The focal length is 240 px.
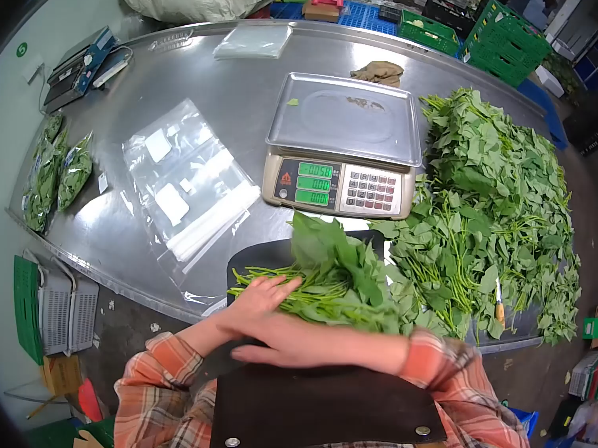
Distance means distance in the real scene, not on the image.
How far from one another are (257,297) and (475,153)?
1.779 ft

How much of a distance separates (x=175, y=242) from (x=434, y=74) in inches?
40.73

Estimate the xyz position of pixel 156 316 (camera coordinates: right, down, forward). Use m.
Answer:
(-0.873, 0.555, 1.218)

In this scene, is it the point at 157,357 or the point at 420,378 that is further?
the point at 157,357

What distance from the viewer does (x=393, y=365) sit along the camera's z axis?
0.808 feet

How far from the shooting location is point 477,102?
17.29 inches

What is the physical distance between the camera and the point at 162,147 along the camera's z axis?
57.3 centimetres

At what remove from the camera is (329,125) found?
49.6 centimetres

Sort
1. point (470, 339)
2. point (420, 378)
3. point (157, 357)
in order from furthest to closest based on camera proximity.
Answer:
point (470, 339)
point (157, 357)
point (420, 378)

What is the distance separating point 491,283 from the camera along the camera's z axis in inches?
17.90

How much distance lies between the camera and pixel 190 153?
1.896ft

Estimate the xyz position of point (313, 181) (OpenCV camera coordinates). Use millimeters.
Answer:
(31, -92, 519)

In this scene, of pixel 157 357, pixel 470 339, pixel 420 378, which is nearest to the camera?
pixel 420 378

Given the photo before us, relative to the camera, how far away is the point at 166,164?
567 mm

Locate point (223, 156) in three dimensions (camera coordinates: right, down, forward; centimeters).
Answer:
(-19.4, -16.8, 58.2)

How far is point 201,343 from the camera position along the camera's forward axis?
314 mm

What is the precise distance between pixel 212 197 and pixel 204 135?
17.6 centimetres

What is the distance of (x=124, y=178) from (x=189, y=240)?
319 millimetres

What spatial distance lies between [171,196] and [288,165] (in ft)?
1.012

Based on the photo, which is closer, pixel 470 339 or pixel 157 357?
pixel 157 357

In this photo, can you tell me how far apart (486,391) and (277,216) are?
51.5 cm

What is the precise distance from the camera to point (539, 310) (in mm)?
464

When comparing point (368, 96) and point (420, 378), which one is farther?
point (368, 96)
